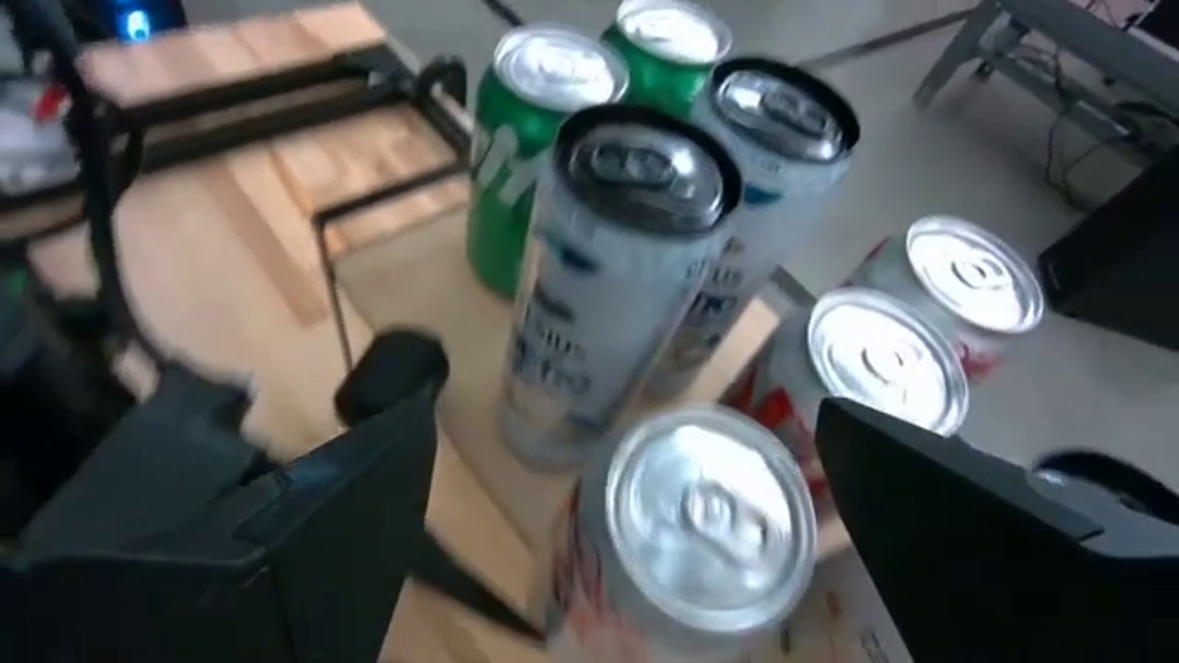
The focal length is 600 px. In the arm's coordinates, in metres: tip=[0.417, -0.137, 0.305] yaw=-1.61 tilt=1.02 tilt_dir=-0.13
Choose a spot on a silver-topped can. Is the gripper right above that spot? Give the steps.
Silver-topped can: at (710, 507)
Where the gripper would land: (603, 510)
Error right in the image ≈ 0.027 m
Error up in the image ≈ 0.002 m
Image right, in the arm's axes = (cos(yaw), sin(yaw)) = (cos(-1.61), sin(-1.61)) = (-0.039, -0.999)
Image up, in the arm's axes = (-sin(yaw), cos(yaw)) = (0.999, -0.039)
Move = error right * image right + error up * image up = 0.027 * (-0.039, -0.999) + 0.002 * (0.999, -0.039) = (0.001, -0.027) m
Target = tip + move = (0.417, -0.137) + (0.001, -0.027) = (0.418, -0.164) m
Distance to move = sqrt(0.001^2 + (-0.027)^2) = 0.027 m
Lined up (within 0.02 m)? 0.027 >= 0.02, so no
